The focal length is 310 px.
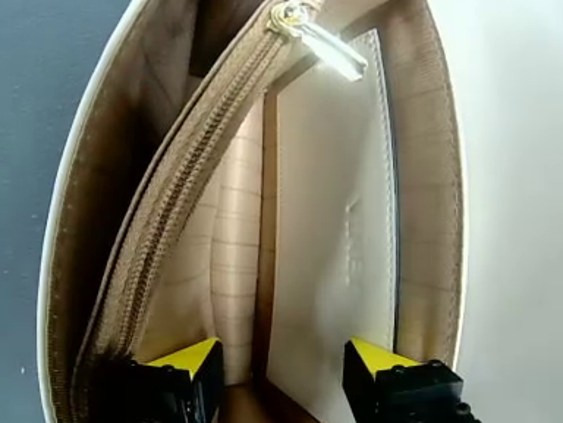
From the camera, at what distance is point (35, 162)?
0.410 ft

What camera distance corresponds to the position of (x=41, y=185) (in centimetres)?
12.7

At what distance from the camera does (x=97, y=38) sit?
0.445ft

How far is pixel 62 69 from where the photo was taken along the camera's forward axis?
128 mm

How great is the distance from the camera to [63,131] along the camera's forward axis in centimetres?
13.2
